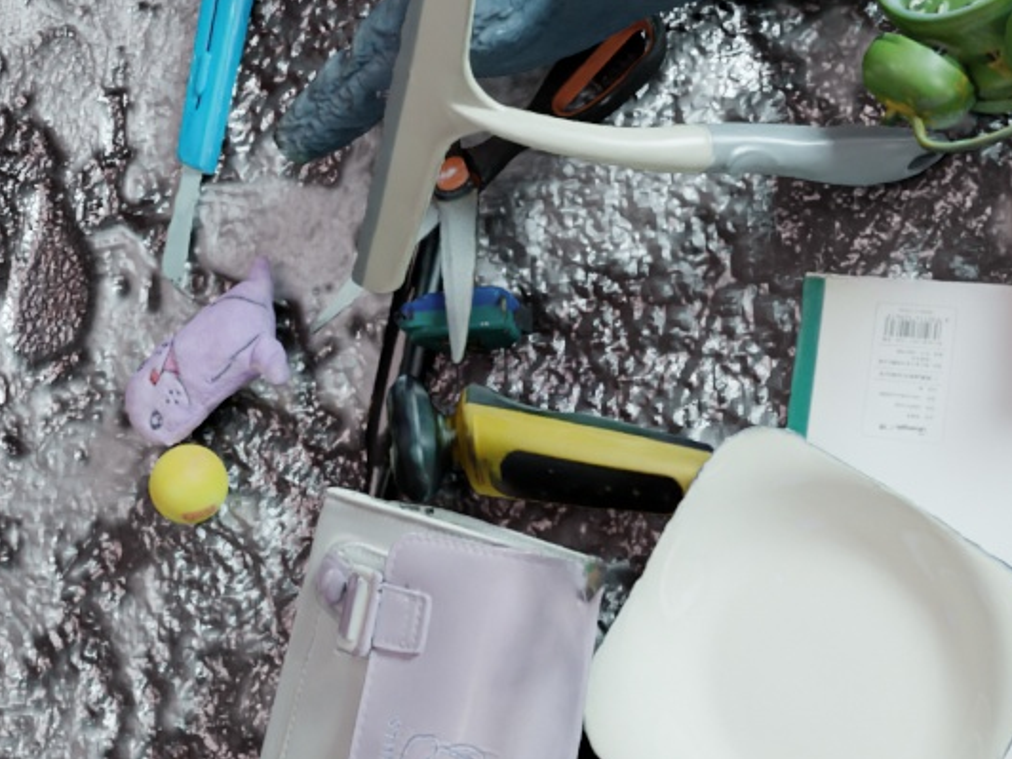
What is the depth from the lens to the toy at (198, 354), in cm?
91.3
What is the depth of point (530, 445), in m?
0.760
